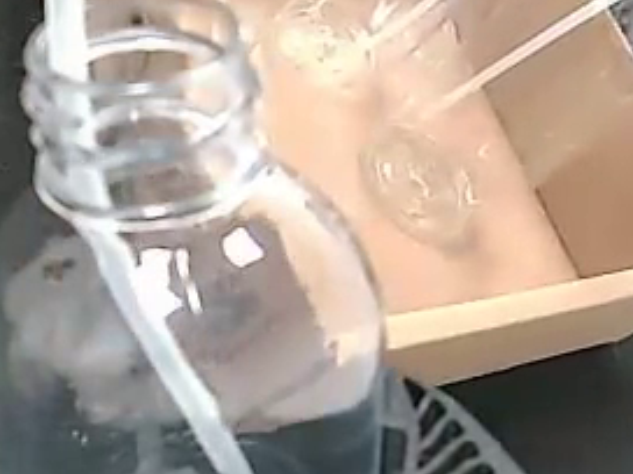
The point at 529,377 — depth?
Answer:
29.7 cm.
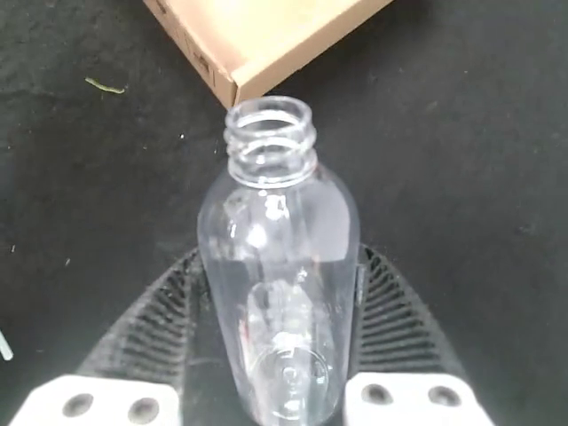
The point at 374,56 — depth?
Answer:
24.8 cm.
